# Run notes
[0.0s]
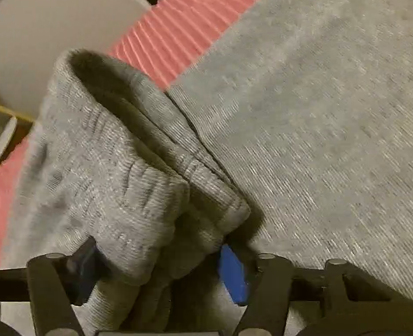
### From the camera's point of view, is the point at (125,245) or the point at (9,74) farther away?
point at (9,74)

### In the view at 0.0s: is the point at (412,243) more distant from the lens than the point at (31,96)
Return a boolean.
False

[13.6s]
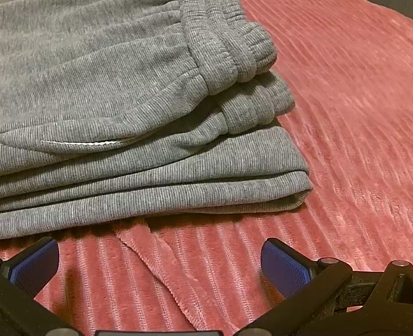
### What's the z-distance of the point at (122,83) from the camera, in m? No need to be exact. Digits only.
0.2

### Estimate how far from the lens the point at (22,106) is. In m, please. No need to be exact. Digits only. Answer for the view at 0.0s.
1.9

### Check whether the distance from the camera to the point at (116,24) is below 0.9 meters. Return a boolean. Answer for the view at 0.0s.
False

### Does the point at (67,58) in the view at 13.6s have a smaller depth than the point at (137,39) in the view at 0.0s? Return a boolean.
True

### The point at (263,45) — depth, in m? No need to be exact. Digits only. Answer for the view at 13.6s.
0.2

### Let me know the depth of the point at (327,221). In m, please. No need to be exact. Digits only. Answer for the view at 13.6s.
0.2

